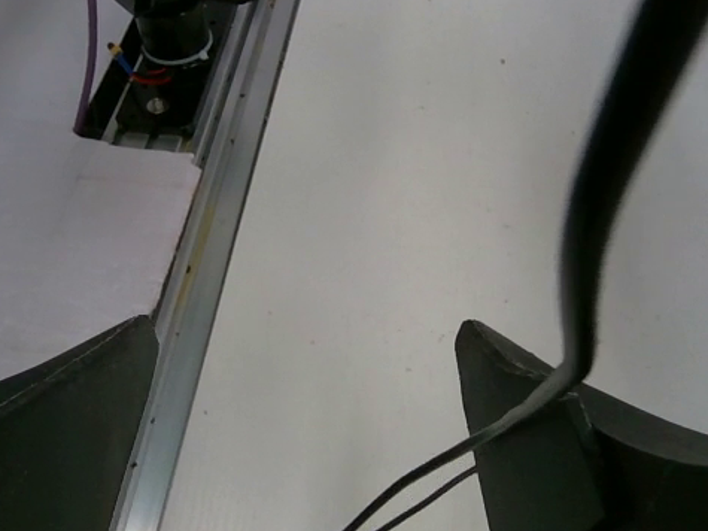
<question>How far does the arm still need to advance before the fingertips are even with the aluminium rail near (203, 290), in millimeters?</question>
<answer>About 173 millimeters.</answer>
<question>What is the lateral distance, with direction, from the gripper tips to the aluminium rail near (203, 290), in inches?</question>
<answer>3.4 inches to the left.</answer>
